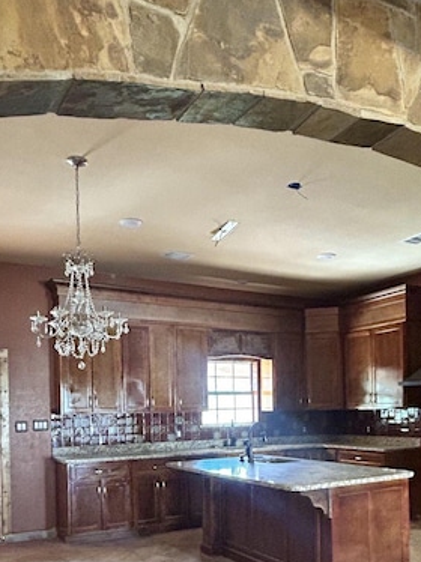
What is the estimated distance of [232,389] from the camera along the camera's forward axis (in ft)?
22.9

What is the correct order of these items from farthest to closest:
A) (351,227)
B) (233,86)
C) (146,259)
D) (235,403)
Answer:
(235,403)
(146,259)
(351,227)
(233,86)

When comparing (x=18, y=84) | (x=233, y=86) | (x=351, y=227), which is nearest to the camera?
(x=18, y=84)

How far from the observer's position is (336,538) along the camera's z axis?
3.17m

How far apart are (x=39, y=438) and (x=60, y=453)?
10.5 inches

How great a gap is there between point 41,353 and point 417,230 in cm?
382

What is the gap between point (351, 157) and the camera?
353cm

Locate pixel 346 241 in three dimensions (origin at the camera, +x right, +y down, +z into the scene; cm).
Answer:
(125, -30, 520)

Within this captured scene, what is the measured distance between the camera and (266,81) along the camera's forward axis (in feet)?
5.53

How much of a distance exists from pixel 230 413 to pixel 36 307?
2712 millimetres

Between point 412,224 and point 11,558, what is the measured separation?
4517 mm

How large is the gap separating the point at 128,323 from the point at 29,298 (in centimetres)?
105

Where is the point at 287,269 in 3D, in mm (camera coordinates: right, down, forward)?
(865, -57, 6231)

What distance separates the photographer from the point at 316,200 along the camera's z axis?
4257 millimetres

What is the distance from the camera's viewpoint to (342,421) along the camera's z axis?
7294 millimetres

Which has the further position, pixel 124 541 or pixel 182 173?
pixel 124 541

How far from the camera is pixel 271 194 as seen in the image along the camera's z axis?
414 cm

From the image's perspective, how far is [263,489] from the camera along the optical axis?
388cm

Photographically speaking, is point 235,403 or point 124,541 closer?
point 124,541

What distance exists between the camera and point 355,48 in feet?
6.24

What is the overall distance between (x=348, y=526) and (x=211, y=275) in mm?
3704

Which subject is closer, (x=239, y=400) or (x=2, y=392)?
(x=2, y=392)

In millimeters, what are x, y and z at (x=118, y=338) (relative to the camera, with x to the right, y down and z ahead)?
(-989, 669, 5890)
